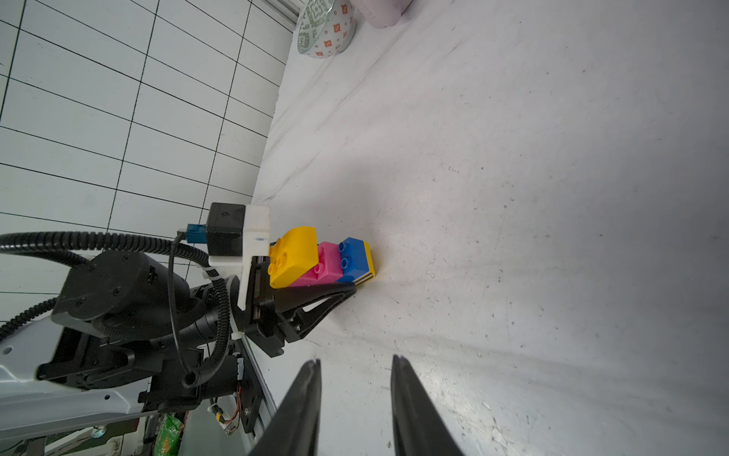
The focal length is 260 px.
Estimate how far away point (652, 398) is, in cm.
11.5
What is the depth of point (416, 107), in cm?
26.3
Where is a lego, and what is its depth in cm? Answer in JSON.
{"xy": [294, 252], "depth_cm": 22.2}
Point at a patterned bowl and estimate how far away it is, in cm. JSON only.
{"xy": [327, 26], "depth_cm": 35.3}
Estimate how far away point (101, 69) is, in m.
0.518
